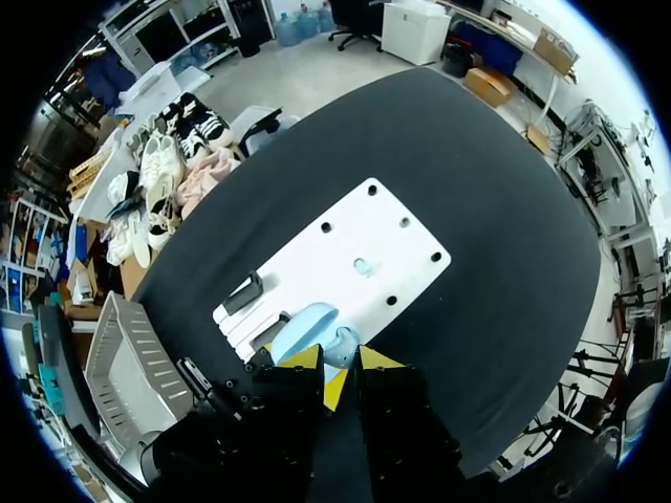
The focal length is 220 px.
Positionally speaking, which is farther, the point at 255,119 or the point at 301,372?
the point at 255,119

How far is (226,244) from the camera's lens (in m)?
0.293

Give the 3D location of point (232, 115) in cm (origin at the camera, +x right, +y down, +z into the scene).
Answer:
(-87.3, -119.3, 133.9)

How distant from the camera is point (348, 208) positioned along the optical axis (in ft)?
0.931

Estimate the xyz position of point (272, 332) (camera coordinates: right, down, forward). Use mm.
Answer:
(-78, 80, 236)

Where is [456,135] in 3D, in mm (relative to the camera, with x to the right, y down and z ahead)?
(209, -230, 310)

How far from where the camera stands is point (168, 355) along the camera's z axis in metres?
0.268

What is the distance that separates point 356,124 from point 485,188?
0.787 ft

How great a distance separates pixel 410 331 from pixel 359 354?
0.183 metres

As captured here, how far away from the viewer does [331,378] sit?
11.2 centimetres

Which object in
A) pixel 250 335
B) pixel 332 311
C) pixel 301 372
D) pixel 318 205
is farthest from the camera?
pixel 318 205

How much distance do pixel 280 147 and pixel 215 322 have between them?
29.2cm

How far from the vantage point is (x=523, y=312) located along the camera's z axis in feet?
0.831

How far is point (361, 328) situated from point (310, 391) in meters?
0.191

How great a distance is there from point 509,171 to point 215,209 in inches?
20.39

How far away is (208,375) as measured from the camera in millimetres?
260

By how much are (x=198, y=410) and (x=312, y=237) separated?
23.0cm

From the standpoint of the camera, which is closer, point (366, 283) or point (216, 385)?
point (216, 385)

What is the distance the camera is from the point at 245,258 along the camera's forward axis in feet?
0.944

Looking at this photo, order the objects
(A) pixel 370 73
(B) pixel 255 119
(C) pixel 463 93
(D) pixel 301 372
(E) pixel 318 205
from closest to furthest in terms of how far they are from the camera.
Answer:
(D) pixel 301 372 < (E) pixel 318 205 < (C) pixel 463 93 < (B) pixel 255 119 < (A) pixel 370 73

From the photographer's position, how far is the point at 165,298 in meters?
0.286

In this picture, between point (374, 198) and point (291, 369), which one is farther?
point (374, 198)

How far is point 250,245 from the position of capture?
0.953ft
